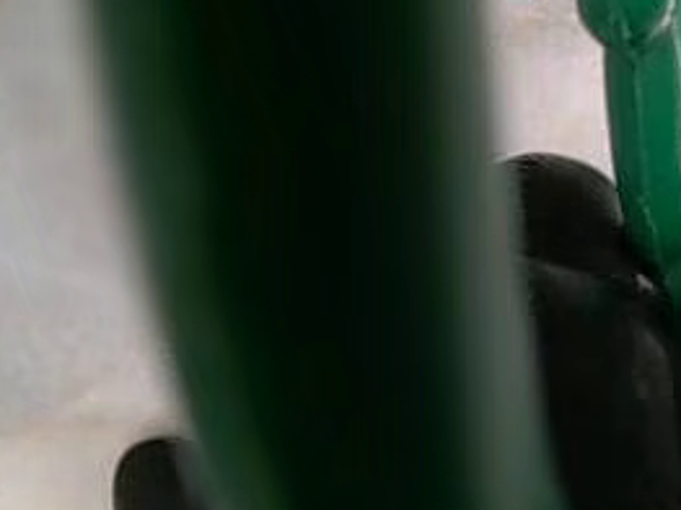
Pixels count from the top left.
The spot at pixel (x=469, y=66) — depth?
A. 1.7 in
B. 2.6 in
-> B.
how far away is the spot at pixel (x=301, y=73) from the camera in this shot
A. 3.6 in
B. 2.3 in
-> B.
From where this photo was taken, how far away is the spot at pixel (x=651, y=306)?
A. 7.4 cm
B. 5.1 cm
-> A.
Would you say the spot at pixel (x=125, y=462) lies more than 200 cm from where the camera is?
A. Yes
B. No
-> B.
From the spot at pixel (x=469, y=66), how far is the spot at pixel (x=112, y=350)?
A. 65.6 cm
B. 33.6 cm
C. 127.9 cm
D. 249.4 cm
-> A.
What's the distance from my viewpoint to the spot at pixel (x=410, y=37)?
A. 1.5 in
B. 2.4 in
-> B.
